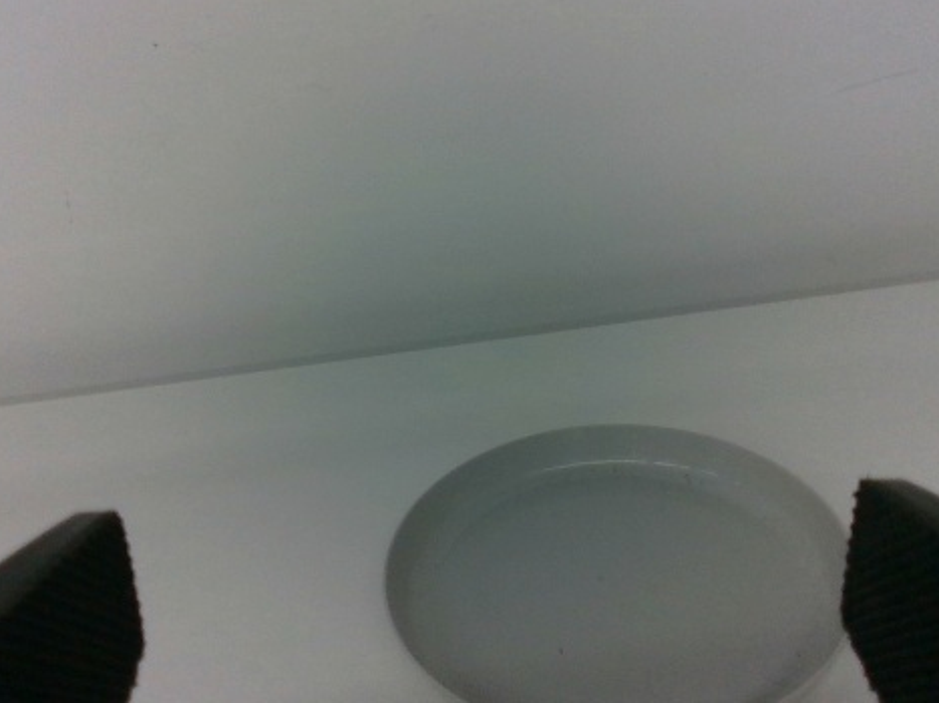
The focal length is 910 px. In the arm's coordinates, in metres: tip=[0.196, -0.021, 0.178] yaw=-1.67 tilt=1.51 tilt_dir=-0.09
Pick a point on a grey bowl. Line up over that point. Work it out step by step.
Grey bowl: pixel (624, 563)
Where the gripper would land: below the picture
Gap right in the picture ≈ 0.049 m
Gap up in the picture ≈ 0.234 m
Picture right, in the arm's axes = (cos(yaw), sin(yaw)) = (cos(-1.67), sin(-1.67)) = (-0.099, -0.995)
Picture up, in the arm's axes = (-sin(yaw), cos(yaw)) = (0.995, -0.099)
Move = gap right × picture right + gap up × picture up = 0.049 × (-0.099, -0.995) + 0.234 × (0.995, -0.099) = (0.228, -0.072) m
Goal = tip + move = (0.196, -0.021) + (0.228, -0.072) = (0.424, -0.093) m
Distance to move = √(0.228² + (-0.072)²) = 0.239 m
Lined up before moving (within 0.02 m)? 0.239 ≥ 0.02, so no
